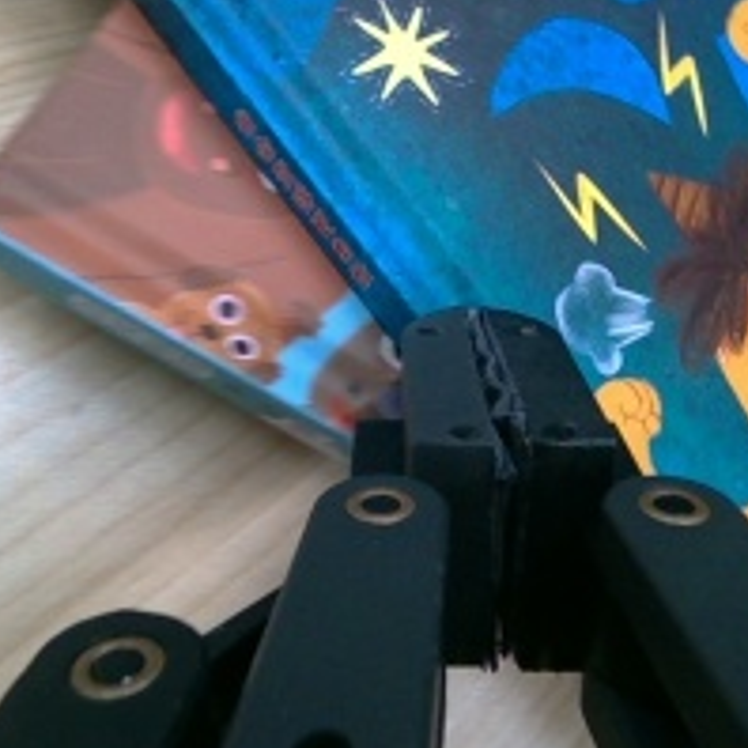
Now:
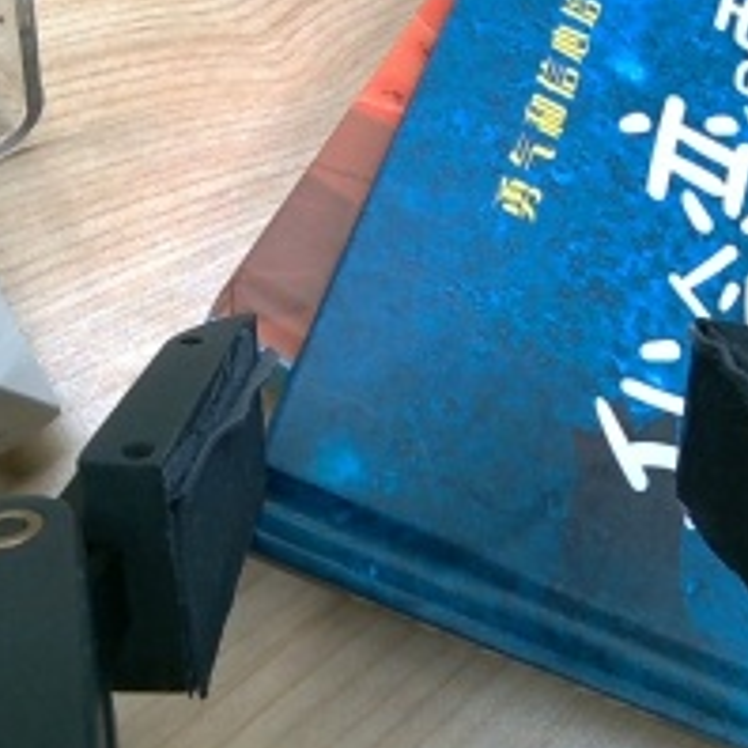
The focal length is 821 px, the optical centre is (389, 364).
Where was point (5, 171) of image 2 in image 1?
out of view
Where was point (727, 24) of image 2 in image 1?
out of view
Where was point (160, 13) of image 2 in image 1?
out of view
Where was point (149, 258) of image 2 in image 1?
out of view
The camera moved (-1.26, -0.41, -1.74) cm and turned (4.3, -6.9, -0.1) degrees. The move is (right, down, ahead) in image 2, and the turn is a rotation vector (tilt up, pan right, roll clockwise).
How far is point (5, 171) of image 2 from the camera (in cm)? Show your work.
Match in image 1: out of view, so can't triangulate
Depth by eye ≈ 13.9 cm
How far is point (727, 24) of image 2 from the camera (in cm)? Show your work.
Match in image 1: out of view, so can't triangulate
Depth by eye ≈ 16.2 cm
